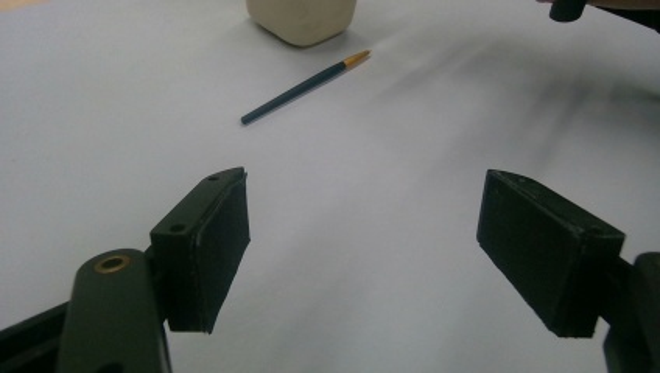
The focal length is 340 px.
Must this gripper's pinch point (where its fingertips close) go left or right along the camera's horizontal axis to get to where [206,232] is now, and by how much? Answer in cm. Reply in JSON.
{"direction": "left", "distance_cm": 3.7}

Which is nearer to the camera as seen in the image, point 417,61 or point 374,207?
point 374,207

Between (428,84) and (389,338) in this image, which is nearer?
(389,338)

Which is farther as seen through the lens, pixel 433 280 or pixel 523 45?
pixel 523 45

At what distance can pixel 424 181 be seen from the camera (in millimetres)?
228

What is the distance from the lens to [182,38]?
0.286 metres

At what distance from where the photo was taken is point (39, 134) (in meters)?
0.204

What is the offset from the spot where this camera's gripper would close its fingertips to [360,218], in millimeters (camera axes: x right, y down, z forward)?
(8, 17, 91)

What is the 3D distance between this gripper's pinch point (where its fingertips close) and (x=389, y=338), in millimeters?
89

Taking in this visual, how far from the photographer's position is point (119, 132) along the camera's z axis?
214 millimetres

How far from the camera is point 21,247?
6.35 inches

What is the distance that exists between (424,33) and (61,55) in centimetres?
32.3

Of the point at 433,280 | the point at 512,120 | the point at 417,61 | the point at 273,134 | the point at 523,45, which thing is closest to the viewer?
the point at 433,280

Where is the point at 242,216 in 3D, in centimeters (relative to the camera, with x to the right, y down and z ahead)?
(-2.5, 0.9, 9.6)

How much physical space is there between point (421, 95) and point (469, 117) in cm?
4.4

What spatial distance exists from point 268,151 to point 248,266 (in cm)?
8.1

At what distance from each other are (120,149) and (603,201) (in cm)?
32.9

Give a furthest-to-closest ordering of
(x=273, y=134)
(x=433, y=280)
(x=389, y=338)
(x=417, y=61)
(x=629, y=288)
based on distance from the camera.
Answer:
(x=417, y=61), (x=273, y=134), (x=433, y=280), (x=389, y=338), (x=629, y=288)

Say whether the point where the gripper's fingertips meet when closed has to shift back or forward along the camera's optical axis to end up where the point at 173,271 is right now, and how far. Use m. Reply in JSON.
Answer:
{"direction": "back", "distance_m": 0.042}

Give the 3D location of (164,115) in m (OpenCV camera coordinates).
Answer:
(-0.113, -0.048, 0.229)

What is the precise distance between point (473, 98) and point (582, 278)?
0.836ft

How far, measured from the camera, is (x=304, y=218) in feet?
0.644

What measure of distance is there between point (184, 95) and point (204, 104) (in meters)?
0.018

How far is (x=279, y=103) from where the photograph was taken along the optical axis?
0.250 meters

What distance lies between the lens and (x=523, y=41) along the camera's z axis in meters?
0.373

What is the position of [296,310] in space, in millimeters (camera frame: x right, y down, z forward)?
(-16, 60, 164)

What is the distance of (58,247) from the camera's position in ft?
0.538
